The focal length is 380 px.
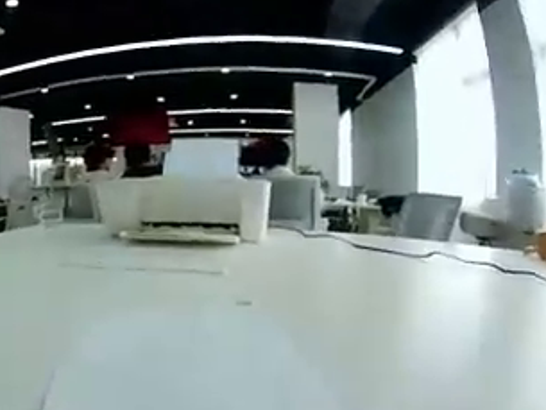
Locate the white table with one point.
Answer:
(521,380)

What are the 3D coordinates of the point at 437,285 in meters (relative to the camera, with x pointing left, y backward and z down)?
(-0.280, -0.576, 0.116)

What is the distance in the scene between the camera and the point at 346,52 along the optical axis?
475.0 cm

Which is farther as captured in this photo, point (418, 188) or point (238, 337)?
point (418, 188)

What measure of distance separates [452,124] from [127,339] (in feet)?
12.780

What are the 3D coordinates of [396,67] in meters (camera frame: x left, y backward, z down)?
(-1.793, -4.812, -1.919)

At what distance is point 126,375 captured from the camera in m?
0.232

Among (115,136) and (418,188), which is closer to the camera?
(115,136)

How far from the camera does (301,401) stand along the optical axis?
223 millimetres

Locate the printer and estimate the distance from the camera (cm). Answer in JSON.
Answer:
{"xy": [187, 206], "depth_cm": 88.1}

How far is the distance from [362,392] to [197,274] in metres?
0.353

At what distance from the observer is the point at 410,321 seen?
1.298 ft

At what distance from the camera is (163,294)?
43.6 centimetres

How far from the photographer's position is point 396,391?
24.4 centimetres

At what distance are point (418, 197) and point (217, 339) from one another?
5.144 ft

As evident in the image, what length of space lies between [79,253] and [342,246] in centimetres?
59.1

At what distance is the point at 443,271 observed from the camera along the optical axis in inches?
27.34

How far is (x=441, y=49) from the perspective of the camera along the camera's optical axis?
3.560 meters
